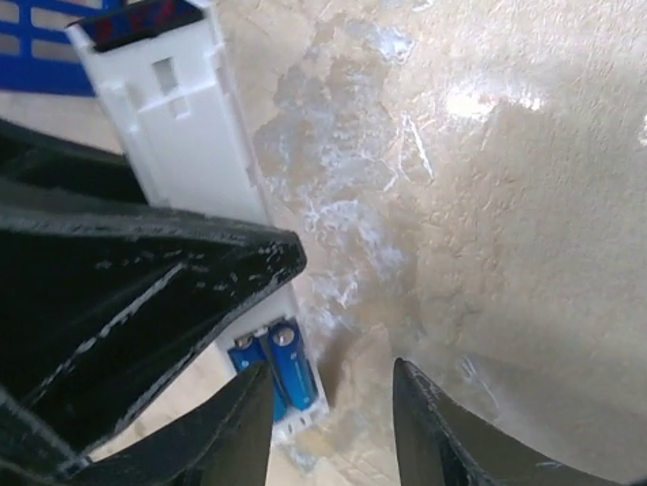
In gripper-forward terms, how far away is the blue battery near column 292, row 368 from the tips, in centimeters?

1.8 cm in the pointing direction.

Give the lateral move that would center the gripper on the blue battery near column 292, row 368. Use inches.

Roughly 0.5 in left for the blue battery near column 292, row 368.

